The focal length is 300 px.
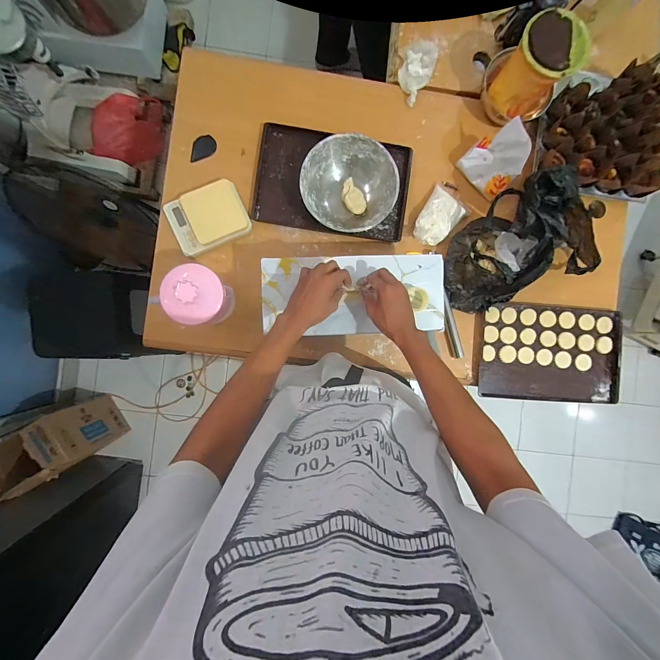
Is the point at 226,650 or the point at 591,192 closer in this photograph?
the point at 226,650

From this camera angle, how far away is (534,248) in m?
0.635

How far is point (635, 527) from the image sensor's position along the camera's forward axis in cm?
158.5

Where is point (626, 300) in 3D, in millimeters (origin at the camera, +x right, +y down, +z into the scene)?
(1496, -151, 1517)

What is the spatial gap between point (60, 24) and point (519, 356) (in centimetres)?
198.5

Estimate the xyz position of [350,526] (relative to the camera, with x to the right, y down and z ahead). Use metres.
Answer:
(0.015, 0.149, 0.227)

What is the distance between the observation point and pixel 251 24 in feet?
4.770

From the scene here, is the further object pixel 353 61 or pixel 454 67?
pixel 353 61

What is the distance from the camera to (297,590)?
186 millimetres

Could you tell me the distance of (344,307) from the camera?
61.5 cm

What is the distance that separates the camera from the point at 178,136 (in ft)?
2.386

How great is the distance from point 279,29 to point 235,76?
1091mm

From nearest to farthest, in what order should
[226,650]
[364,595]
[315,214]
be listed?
[226,650] < [364,595] < [315,214]

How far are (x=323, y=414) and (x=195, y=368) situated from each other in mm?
1240

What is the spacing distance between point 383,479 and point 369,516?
55 mm

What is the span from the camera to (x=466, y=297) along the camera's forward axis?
0.742 metres

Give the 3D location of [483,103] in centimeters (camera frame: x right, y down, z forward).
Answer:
(37.1, -54.7, 72.5)

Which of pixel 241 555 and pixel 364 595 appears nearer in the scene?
pixel 364 595

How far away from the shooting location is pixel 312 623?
0.167 meters

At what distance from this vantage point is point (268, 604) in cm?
18.0

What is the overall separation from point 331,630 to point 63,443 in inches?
52.33

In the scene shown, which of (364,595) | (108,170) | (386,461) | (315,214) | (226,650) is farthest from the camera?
(108,170)

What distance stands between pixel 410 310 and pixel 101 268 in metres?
1.238
